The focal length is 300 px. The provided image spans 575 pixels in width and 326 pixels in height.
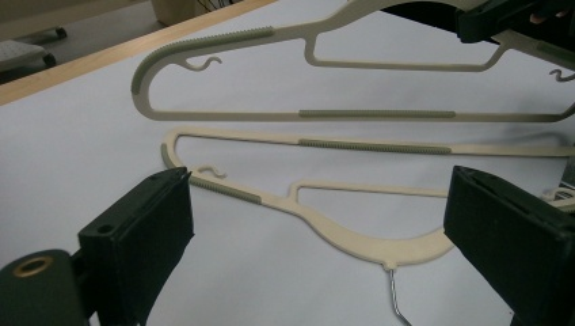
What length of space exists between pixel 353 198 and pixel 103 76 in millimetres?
351

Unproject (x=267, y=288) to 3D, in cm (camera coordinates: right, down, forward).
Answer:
(-1.4, 8.6, 20.1)

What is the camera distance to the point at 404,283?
0.668 feet

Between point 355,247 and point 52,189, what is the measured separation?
26.2 centimetres

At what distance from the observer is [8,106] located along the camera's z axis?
1.097 ft

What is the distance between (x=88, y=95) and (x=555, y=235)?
0.422 m

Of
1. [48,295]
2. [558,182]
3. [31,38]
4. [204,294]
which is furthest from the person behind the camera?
[31,38]

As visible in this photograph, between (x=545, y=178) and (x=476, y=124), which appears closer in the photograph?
(x=545, y=178)

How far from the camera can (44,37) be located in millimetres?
1716

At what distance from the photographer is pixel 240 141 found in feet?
0.978

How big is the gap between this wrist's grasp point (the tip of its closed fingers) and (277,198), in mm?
137

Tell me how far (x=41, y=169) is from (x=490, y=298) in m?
0.383

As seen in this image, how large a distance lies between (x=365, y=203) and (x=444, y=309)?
9.2 centimetres

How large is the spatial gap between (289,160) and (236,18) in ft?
1.126

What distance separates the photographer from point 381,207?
246mm

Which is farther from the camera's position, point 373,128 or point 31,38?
point 31,38

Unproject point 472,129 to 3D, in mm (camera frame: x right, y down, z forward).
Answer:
(197, -36, 312)

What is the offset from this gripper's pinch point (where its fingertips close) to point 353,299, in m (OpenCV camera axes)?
(0.034, 0.084, 0.082)

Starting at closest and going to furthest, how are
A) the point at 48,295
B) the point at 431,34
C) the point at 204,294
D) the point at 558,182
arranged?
the point at 48,295
the point at 204,294
the point at 558,182
the point at 431,34

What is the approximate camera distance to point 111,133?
11.99 inches

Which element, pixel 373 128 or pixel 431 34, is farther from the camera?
pixel 431 34

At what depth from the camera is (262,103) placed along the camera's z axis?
34.2cm

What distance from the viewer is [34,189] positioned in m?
0.255

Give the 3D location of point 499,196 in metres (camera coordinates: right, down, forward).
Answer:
(0.054, 0.008, 0.074)

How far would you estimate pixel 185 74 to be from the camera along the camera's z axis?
1.259 feet

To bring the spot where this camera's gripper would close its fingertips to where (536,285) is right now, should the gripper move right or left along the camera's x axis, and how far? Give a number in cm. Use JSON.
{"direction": "right", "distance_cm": 4.5}

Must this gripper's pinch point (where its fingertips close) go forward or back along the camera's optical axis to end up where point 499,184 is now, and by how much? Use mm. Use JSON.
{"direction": "back", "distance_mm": 35}
